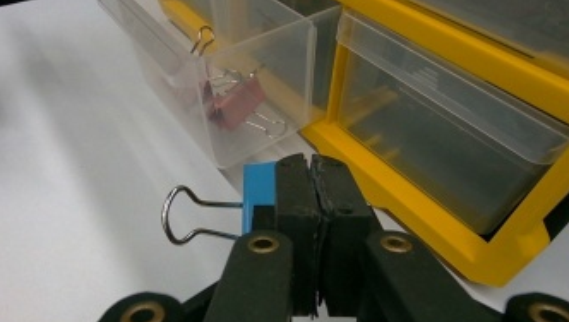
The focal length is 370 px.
Question: In terms of distance to the camera, which is greater: the yellow organizer at (x=530, y=233) or pixel (x=62, y=113)?
Answer: pixel (x=62, y=113)

Question: Check if pixel (x=182, y=197) is closer to camera than pixel (x=448, y=38). Answer yes or no.
Answer: No.

Question: How far does the camera sit from pixel (x=499, y=302), in centimeters? Number only.
Answer: 19.6

